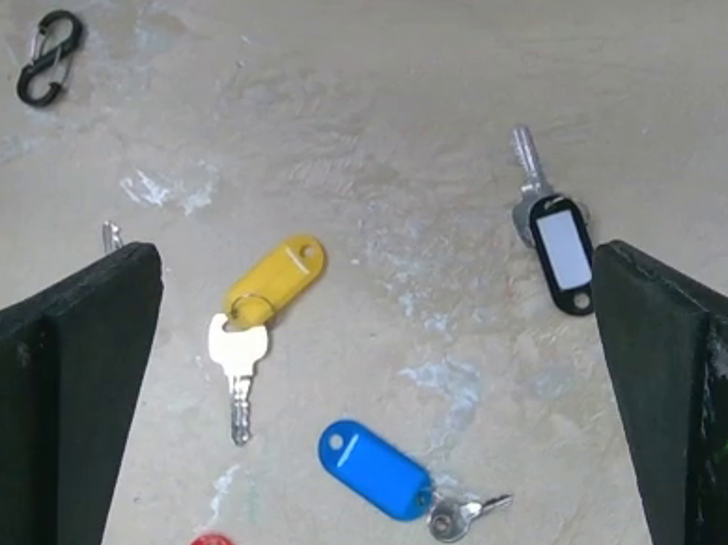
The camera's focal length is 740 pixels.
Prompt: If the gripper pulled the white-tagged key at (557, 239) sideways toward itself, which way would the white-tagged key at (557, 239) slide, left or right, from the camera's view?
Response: Left.

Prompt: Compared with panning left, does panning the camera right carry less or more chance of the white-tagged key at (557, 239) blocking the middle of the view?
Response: More.

